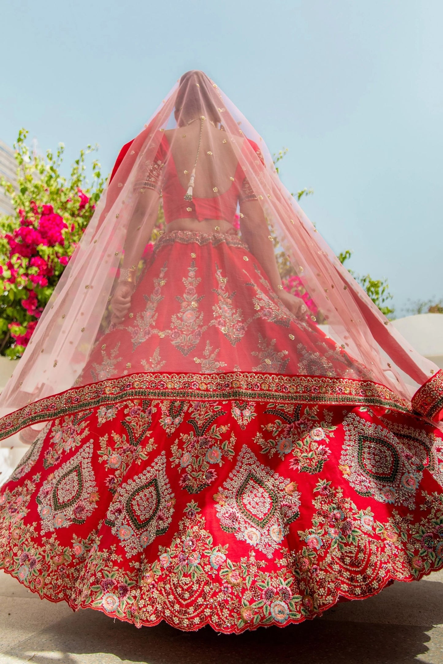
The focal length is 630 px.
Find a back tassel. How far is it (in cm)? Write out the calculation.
Location: (193, 171)
Endpoints: (188, 200), (202, 115)
Apparent size = √((202 − 188)² + (200 − 115)²) = 86 px
Actual size ≈ 30.0 cm
Distance from the camera = focal length × actual size ÷ apparent size = 630 × 30.0 ÷ 86 = 219.8 cm
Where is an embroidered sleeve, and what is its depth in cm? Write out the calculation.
Location: (153, 174)
Endpoints: (142, 191), (164, 150)
Apparent size = √((164 − 142)² + (191 − 150)²) = 47 px
Actual size ≈ 17.2 cm
Distance from the camera = focal length × actual size ÷ apparent size = 630 × 17.2 ÷ 47 = 230.6 cm
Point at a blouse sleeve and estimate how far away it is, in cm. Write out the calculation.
Location: (246, 184)
Endpoints: (240, 204), (256, 143)
Apparent size = √((256 − 240)² + (204 − 143)²) = 63 px
Actual size ≈ 22.7 cm
Distance from the camera = focal length × actual size ÷ apparent size = 630 × 22.7 ÷ 63 = 227.0 cm
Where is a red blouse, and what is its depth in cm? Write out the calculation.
Location: (177, 192)
Endpoints: (113, 168), (254, 200)
Apparent size = √((254 − 113)² + (200 − 168)²) = 145 px
Actual size ≈ 52.3 cm
Distance from the camera = focal length × actual size ÷ apparent size = 630 × 52.3 ÷ 145 = 227.2 cm
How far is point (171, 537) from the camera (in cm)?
175.5
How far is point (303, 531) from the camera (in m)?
1.760
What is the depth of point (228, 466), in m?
1.856
